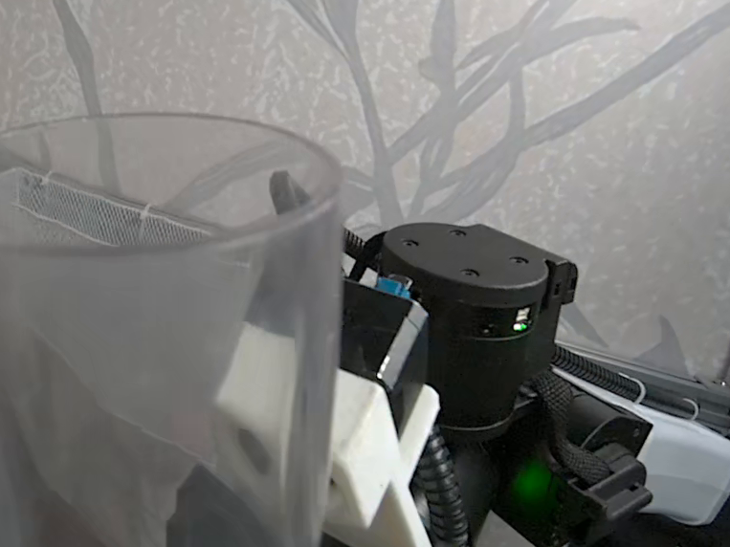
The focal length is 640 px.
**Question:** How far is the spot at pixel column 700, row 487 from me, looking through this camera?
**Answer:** 466 mm.

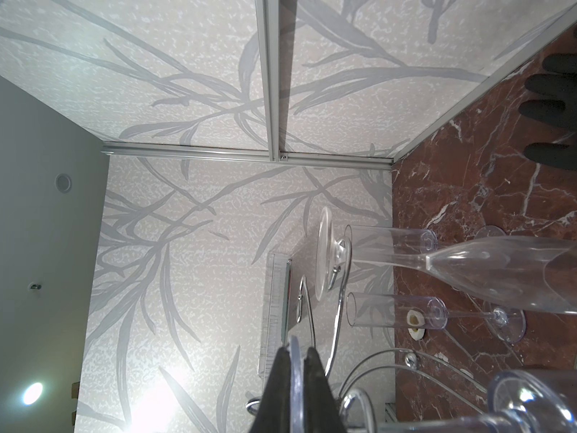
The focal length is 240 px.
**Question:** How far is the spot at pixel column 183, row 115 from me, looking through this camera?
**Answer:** 633 mm.

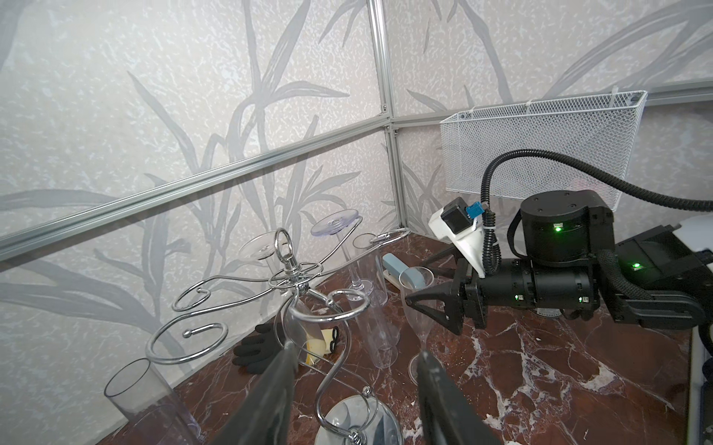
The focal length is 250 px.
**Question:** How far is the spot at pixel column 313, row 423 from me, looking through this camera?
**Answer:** 442 mm.

